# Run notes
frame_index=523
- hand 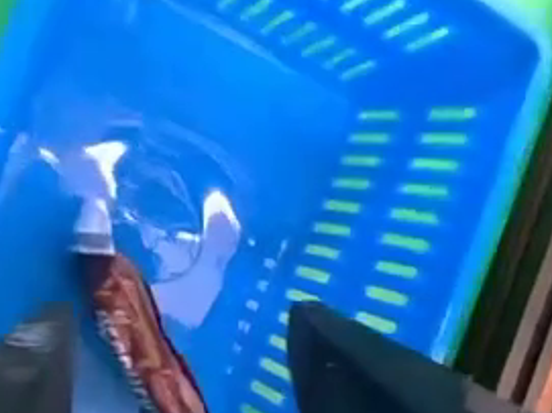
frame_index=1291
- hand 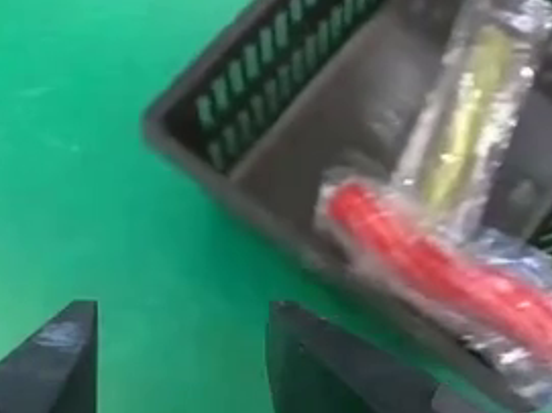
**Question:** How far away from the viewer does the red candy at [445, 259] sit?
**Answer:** 16.7 centimeters

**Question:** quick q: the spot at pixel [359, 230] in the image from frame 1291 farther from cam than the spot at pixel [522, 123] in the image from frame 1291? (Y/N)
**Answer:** N

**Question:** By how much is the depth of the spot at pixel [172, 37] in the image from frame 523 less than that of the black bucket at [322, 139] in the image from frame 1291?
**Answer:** 4.7 centimeters

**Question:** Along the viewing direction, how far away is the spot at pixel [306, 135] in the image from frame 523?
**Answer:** 20.0 centimeters

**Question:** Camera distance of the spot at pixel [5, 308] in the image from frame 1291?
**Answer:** 19.8 centimeters

